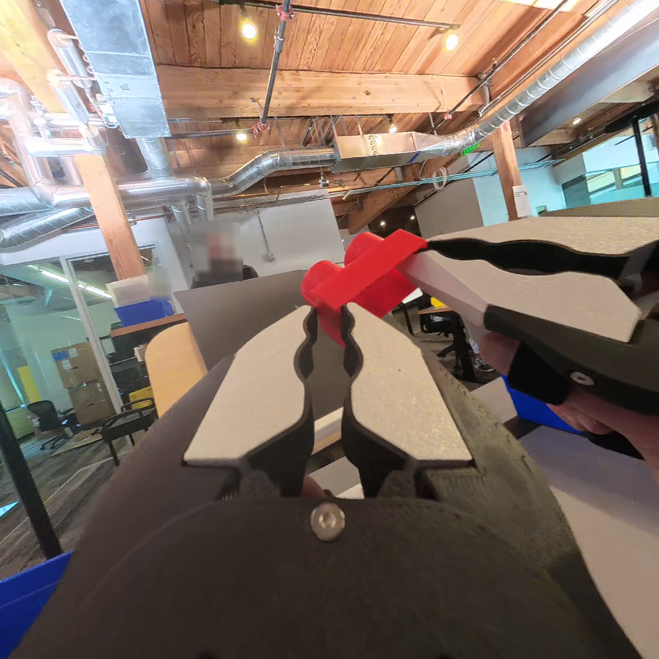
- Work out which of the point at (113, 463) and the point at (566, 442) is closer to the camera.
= point at (566, 442)
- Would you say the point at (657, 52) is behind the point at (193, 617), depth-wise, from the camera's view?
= yes
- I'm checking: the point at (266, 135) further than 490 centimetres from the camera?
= no
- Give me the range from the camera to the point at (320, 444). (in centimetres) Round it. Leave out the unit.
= 28
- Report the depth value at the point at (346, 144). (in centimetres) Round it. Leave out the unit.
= 326
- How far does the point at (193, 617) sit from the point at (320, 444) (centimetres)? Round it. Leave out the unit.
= 25
